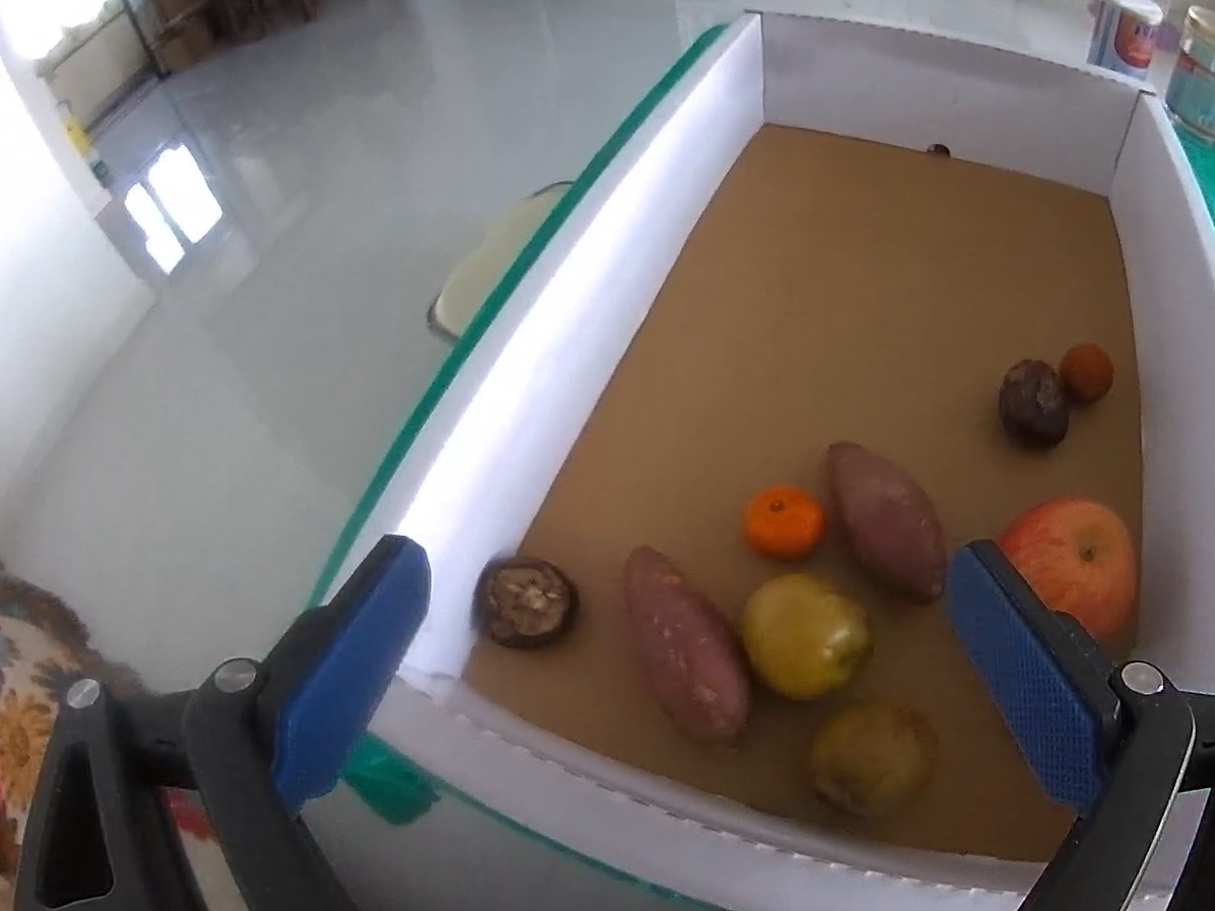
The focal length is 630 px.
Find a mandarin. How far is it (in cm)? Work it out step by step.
Position in the image: (782, 519)
Endpoints: (763, 555), (806, 490)
Size in the image = √((806 - 763)² + (555 - 490)²) = 78 px
Real size ≈ 3.2 cm
Depth = focal length · real size / size in the image = 630 · 3.2 / 78 = 25.8 cm
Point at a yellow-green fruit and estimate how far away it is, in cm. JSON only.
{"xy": [805, 636], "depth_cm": 19.7}
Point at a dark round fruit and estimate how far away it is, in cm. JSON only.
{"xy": [1033, 403], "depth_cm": 26.3}
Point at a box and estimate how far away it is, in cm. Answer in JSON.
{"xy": [592, 261], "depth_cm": 26.8}
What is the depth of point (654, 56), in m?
1.79
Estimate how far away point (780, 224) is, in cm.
38.7
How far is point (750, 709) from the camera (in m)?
0.22
